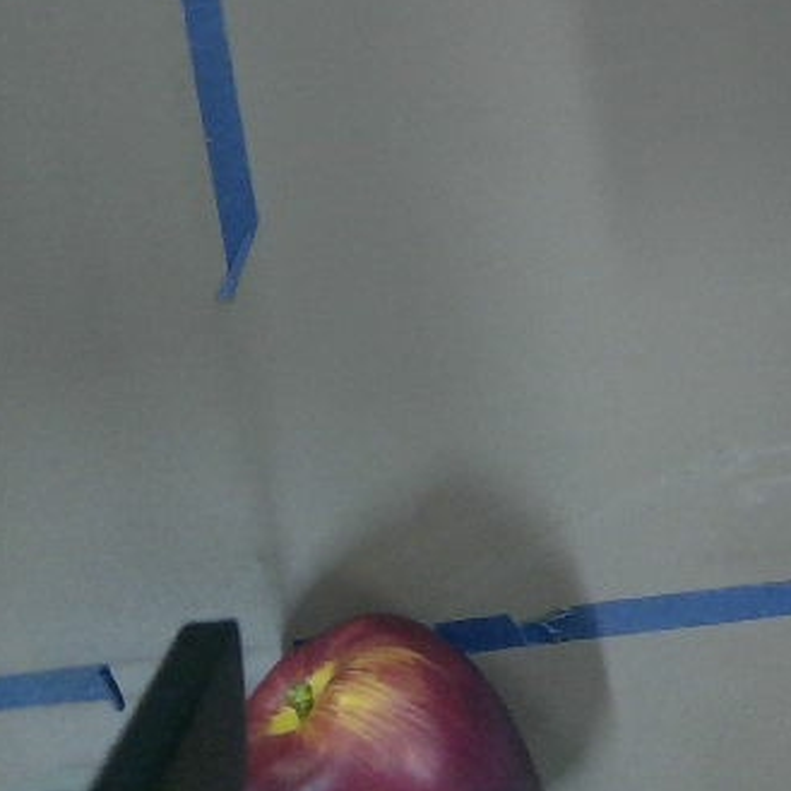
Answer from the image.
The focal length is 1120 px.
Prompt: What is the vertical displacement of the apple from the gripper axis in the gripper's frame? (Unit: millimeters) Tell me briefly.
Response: The apple is 62 millimeters down.

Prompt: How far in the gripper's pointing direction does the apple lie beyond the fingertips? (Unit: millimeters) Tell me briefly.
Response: Something like 90 millimeters.

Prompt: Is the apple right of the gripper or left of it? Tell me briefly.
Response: Should be left.

